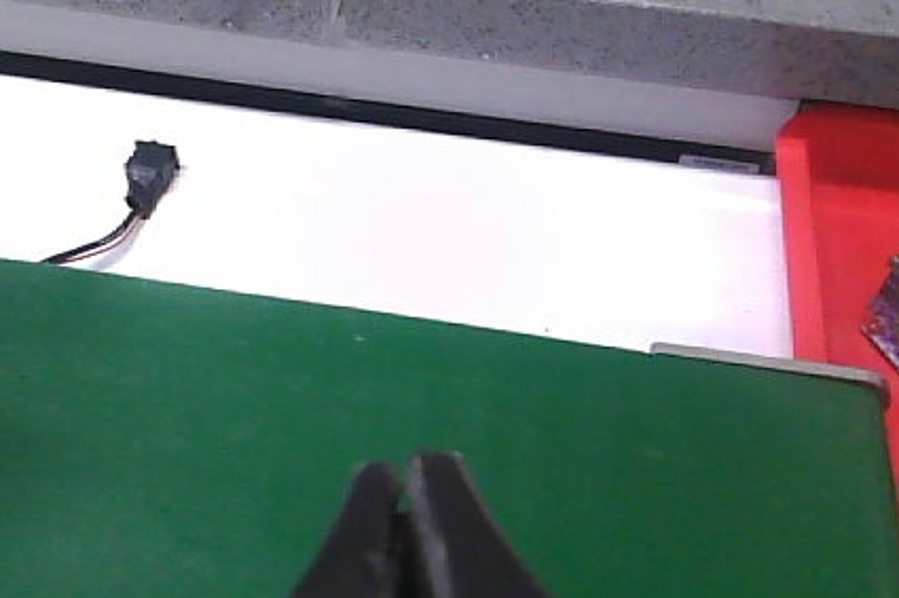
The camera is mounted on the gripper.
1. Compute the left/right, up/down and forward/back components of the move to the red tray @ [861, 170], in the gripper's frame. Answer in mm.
It's 214 millimetres right, 65 millimetres down and 383 millimetres forward.
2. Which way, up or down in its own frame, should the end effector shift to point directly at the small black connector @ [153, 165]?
It's down.
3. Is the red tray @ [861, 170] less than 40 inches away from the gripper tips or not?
Yes
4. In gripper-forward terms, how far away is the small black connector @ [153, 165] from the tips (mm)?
Still 381 millimetres.
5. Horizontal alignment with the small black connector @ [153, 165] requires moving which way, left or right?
My answer: left.
